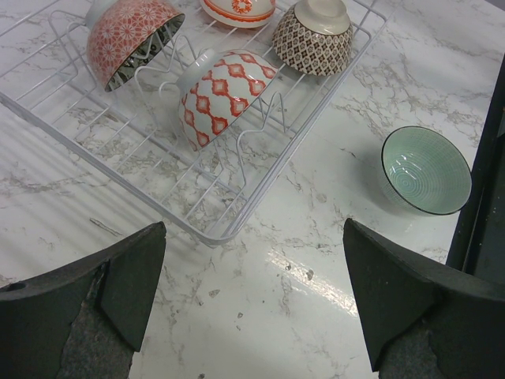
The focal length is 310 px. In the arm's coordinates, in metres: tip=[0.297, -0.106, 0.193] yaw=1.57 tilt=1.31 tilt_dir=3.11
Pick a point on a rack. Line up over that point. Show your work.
Rack: pixel (123, 130)
Going straight down, the gripper lands at: (233, 284)
Offset right in the image ≈ -0.135 m
Offset up in the image ≈ 0.172 m
Image right, in the arm's axes = (cos(yaw), sin(yaw)) = (cos(1.57), sin(1.57)) = (0.001, 1.000)
Image up, in the arm's axes = (-sin(yaw), cos(yaw)) = (-1.000, 0.001)
Move = offset right · image right + offset up · image up = -0.135 · (0.001, 1.000) + 0.172 · (-1.000, 0.001) = (-0.172, -0.135) m
New position = tip + move = (0.297, -0.106) + (-0.172, -0.135) = (0.125, -0.241) m
Distance to move = √((-0.172)² + (-0.135)²) = 0.219 m
Lined up to begin with (within 0.02 m)? 0.219 ≥ 0.02, so no
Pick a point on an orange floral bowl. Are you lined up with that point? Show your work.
Orange floral bowl: pixel (239, 13)
Going straight down, the gripper lands at: (233, 284)
Offset right in the image ≈ -0.003 m
Offset up in the image ≈ 0.349 m
Image right, in the arm's axes = (cos(yaw), sin(yaw)) = (cos(1.57), sin(1.57)) = (0.001, 1.000)
Image up, in the arm's axes = (-sin(yaw), cos(yaw)) = (-1.000, 0.001)
Move = offset right · image right + offset up · image up = -0.003 · (0.001, 1.000) + 0.349 · (-1.000, 0.001) = (-0.349, -0.003) m
New position = tip + move = (0.297, -0.106) + (-0.349, -0.003) = (-0.052, -0.109) m
Distance to move = √((-0.349)² + (-0.003)²) = 0.349 m
Lined up (within 0.02 m)? 0.349 ≥ 0.02, so no
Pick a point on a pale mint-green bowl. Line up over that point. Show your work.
Pale mint-green bowl: pixel (424, 178)
Going straight down, the gripper lands at: (233, 284)
Offset right in the image ≈ 0.236 m
Offset up in the image ≈ 0.129 m
Image right, in the arm's axes = (cos(yaw), sin(yaw)) = (cos(1.57), sin(1.57)) = (0.001, 1.000)
Image up, in the arm's axes = (-sin(yaw), cos(yaw)) = (-1.000, 0.001)
Move = offset right · image right + offset up · image up = 0.236 · (0.001, 1.000) + 0.129 · (-1.000, 0.001) = (-0.129, 0.236) m
New position = tip + move = (0.297, -0.106) + (-0.129, 0.236) = (0.168, 0.130) m
Distance to move = √((-0.129)² + 0.236²) = 0.269 m
Lined up to begin with (within 0.02 m)? 0.269 ≥ 0.02, so no
